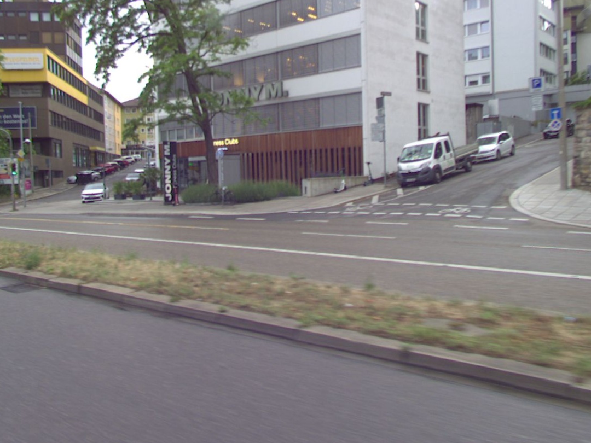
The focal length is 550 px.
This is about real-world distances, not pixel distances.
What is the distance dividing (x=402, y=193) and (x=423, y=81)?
14.6 metres

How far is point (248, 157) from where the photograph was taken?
38.7 meters

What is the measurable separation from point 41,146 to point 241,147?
40968 mm

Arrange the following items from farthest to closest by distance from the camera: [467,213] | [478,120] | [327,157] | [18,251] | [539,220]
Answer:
[478,120] → [327,157] → [467,213] → [539,220] → [18,251]

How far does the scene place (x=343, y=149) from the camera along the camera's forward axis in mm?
32523

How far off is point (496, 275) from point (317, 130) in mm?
26026

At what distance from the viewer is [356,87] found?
1248 inches

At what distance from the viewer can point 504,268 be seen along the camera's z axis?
29.5ft

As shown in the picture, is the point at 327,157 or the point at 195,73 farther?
the point at 327,157

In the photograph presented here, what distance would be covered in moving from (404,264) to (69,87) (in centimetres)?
7833

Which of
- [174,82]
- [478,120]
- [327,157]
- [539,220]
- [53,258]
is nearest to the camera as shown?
[53,258]

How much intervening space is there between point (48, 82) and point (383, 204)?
57697 mm

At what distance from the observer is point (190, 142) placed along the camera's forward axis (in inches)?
1621

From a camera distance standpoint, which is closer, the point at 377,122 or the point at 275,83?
the point at 377,122

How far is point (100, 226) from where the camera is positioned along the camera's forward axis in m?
21.0

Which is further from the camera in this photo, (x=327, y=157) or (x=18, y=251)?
(x=327, y=157)

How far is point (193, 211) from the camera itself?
86.8 ft

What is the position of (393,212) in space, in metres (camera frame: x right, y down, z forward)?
(3.61, -0.34, 20.62)

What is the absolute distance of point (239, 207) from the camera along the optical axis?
27503mm

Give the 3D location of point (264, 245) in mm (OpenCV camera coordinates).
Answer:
(-733, 543, 12936)

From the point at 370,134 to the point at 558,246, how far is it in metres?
20.8

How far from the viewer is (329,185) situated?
28.9 m

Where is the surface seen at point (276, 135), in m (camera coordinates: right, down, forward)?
(-1.30, -5.55, 35.75)
